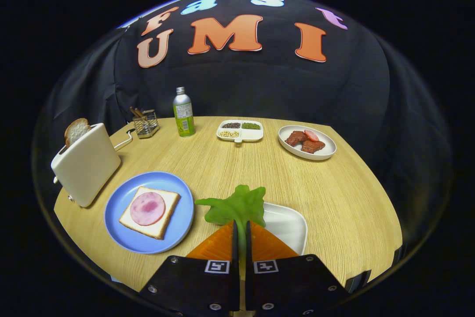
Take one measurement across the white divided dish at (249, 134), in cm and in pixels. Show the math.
Actual size: about 16.4 cm
Edge pixels: (216, 131), (263, 131)
Size in pixels = 263 - 216 = 47 px
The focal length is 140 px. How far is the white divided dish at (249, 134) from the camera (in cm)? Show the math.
Depth = focal length * actual size / size in pixels = 140 * 16.4 / 47 = 48.9 cm
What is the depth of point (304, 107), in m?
0.635
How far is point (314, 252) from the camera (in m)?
0.174
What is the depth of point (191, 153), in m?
0.400
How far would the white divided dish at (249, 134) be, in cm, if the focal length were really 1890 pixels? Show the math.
Depth = focal length * actual size / size in pixels = 1890 * 16.4 / 47 = 659.5 cm
